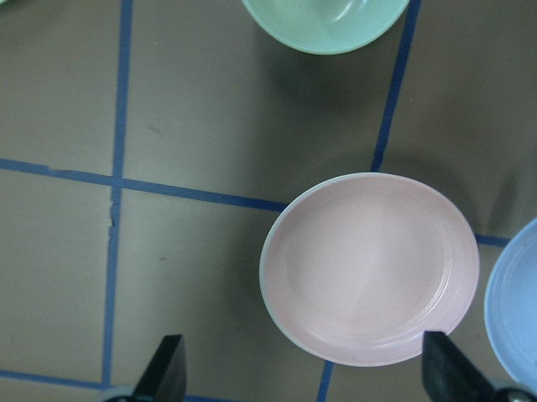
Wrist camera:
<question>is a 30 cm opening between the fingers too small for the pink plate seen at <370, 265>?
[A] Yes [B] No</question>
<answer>[B]</answer>
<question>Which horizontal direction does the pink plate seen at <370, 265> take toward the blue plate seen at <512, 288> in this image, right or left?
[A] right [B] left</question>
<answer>[A]</answer>
